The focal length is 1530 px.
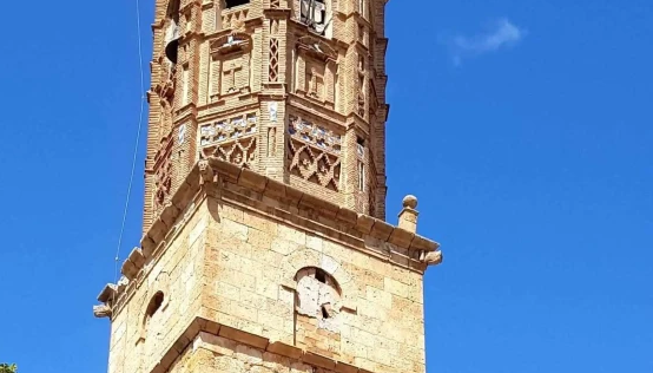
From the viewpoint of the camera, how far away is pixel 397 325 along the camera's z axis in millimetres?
18670

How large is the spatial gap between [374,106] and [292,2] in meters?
1.80

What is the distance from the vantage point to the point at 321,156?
63.5ft

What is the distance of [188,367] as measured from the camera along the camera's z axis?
56.0 ft

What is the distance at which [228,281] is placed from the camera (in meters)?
17.6

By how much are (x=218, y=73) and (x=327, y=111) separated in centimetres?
151

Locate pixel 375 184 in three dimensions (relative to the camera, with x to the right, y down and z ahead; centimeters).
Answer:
(65, -2, 2016)

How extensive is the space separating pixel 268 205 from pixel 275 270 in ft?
2.76

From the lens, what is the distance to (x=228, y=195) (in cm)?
1815

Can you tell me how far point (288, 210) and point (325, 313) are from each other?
1.34 m

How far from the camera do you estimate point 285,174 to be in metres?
18.7

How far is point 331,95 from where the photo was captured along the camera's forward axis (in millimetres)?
20024

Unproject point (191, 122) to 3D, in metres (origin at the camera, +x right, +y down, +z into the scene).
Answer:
(-1.73, -0.82, 19.52)

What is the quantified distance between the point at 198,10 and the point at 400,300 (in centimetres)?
486

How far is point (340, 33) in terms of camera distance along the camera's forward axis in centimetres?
2063

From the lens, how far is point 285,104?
19232 mm

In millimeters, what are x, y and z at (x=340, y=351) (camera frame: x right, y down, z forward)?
(159, 1934, 17986)

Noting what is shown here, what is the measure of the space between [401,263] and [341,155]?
5.30 ft
